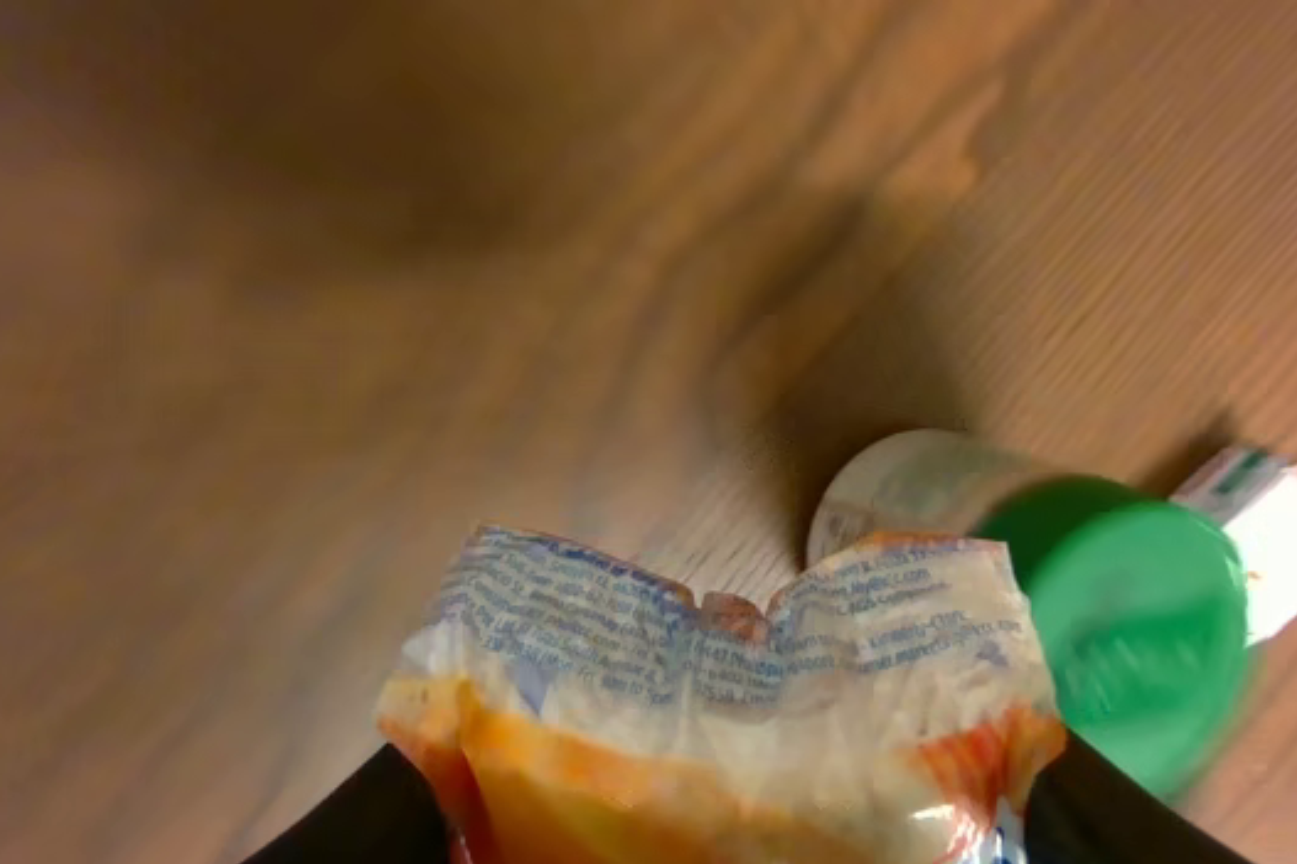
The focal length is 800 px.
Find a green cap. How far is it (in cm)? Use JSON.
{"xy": [1123, 557], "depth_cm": 15.4}
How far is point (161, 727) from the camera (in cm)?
18.4
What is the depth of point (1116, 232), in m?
0.243
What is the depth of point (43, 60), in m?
0.156
